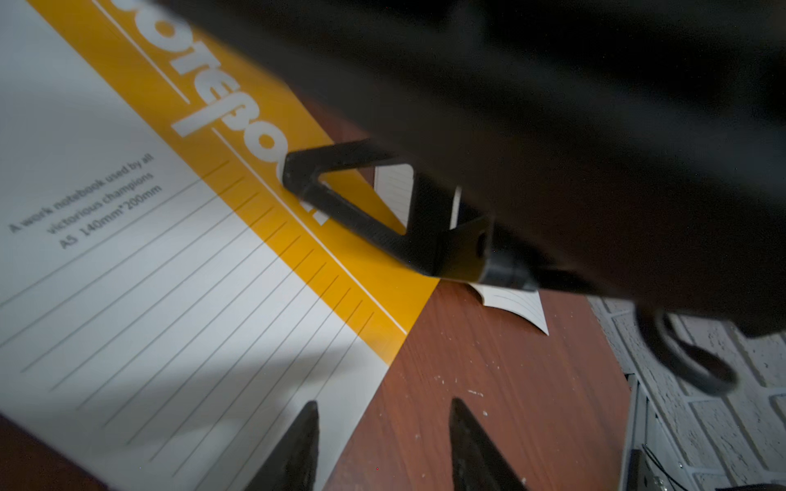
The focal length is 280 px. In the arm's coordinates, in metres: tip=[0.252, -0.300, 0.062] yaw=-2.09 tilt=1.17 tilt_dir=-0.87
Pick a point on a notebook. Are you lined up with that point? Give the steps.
Notebook: at (195, 305)
Spot straight below the gripper: (318, 419)
Offset right in the picture ≈ -0.062 m
Offset up in the picture ≈ 0.035 m
Picture right, in the arm's axes = (cos(yaw), sin(yaw)) = (cos(-2.09), sin(-2.09)) = (-0.496, -0.868)
Picture up, in the arm's axes = (-sin(yaw), cos(yaw)) = (0.868, -0.496)
Move = offset right × picture right + offset up × picture up = -0.062 × (-0.496, -0.868) + 0.035 × (0.868, -0.496) = (0.061, 0.036) m
New position = tip + move = (0.252, -0.300) + (0.061, 0.036) = (0.313, -0.264) m
Length of the move = √(0.061² + 0.036²) = 0.071 m
Lined up (within 0.02 m)? 0.071 ≥ 0.02, so no
